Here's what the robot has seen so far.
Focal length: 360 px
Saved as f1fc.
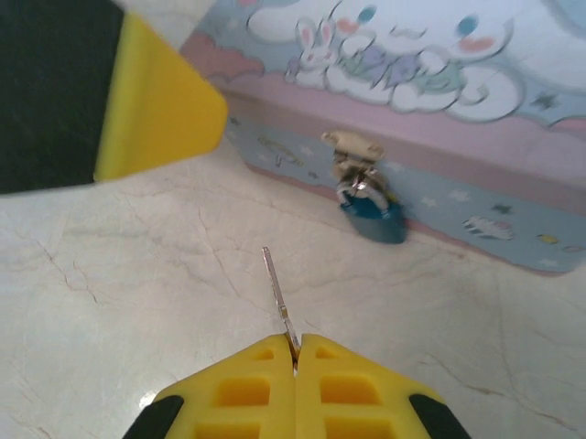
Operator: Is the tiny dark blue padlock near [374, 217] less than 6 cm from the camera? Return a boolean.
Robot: false
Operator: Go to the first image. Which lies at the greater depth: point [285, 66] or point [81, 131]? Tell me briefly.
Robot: I think point [285, 66].
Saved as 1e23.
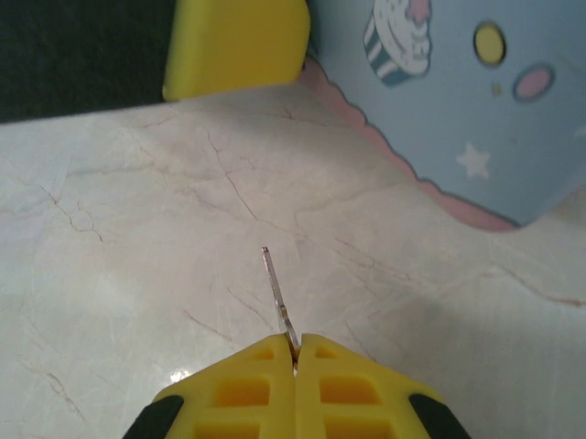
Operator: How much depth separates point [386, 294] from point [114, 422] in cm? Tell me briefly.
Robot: Something like 2.1 cm.
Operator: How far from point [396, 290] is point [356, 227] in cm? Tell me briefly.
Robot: My estimate is 2.8 cm.
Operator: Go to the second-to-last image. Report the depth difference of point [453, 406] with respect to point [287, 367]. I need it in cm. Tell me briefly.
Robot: Point [453, 406] is 6.4 cm farther back.
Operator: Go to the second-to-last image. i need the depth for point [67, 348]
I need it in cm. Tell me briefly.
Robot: Maybe 19.6 cm.
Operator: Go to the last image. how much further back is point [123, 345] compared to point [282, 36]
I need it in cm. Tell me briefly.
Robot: 8.8 cm farther.
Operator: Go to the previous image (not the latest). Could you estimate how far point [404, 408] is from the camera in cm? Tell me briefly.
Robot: 6.0 cm.
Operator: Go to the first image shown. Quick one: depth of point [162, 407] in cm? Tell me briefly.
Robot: Maybe 6.1 cm.
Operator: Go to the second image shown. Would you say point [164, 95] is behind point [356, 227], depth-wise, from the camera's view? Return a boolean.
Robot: false
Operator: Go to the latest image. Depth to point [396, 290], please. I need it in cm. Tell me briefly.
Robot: About 12.4 cm from the camera.
